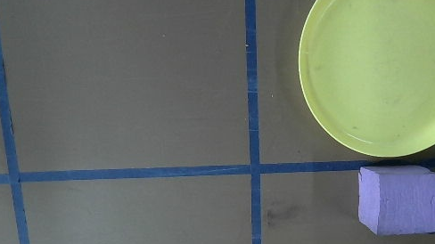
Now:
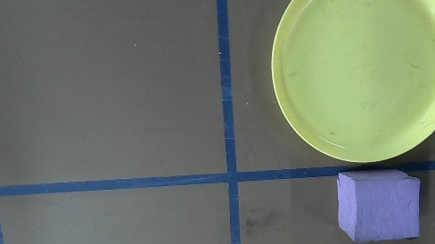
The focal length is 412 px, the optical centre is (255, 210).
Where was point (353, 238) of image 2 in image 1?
[375, 231]
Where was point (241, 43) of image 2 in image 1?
[268, 36]
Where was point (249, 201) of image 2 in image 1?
[270, 193]
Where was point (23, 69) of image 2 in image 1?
[53, 57]
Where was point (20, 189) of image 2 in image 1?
[45, 175]
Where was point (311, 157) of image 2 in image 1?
[333, 150]
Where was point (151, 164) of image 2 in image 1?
[175, 154]
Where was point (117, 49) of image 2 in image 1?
[146, 39]
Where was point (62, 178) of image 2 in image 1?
[88, 166]
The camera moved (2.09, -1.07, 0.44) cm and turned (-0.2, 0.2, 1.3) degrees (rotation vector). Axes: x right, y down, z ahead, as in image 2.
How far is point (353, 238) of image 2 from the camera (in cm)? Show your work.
Match in image 1: (375, 231)
Lens distortion: small
Without the rotation = (375, 231) rotated by (0.2, -0.2, -1.3) degrees = (374, 227)
Parallax in x = 374 - 353 = 21 px
Pixels from centre = 374 - 255 = 119 px
Depth = (focal length * move right - pixels from centre * move ahead) / parallax = (412 * 2.09 - 119 * 0.44) / 21 = (861.08 - 52.36) / 21 = 808.72 / 21 = 38.5 cm
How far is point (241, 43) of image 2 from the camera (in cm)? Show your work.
Match in image 1: (268, 36)
Lens distortion: small
Without the rotation = (268, 36) rotated by (0.2, -0.2, -1.3) degrees = (263, 34)
Parallax in x = 263 - 241 = 22 px
Pixels from centre = 263 - 255 = 8 px
Depth = (focal length * move right - pixels from centre * move ahead) / parallax = (412 * 2.09 - 8 * 0.44) / 22 = (861.08 - 3.52) / 22 = 857.56 / 22 = 39.0 cm
